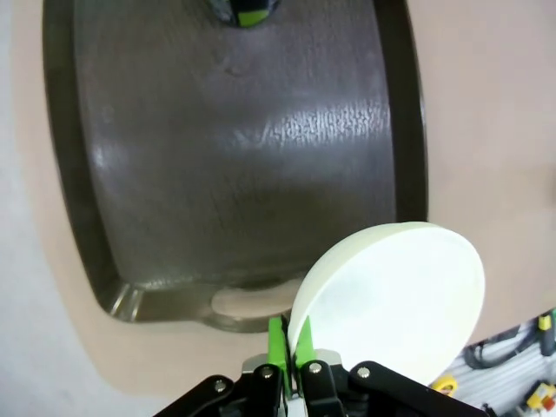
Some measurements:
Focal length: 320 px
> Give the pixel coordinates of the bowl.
(x=390, y=300)
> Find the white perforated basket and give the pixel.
I can't find the white perforated basket in this picture.
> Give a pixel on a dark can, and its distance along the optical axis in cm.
I can't answer that: there isn't a dark can in the photo.
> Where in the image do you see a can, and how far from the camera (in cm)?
The camera can't see the can from here.
